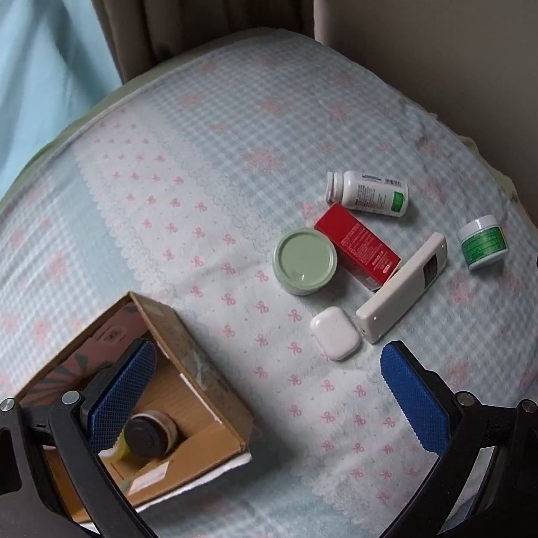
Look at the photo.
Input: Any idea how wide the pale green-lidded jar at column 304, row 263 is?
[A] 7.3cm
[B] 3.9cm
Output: A
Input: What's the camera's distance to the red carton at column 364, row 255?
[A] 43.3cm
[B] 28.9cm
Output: B
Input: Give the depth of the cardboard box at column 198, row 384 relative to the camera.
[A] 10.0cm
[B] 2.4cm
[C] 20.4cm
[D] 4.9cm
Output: C
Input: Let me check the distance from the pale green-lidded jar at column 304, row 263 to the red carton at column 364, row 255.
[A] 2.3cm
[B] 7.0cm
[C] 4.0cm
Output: B
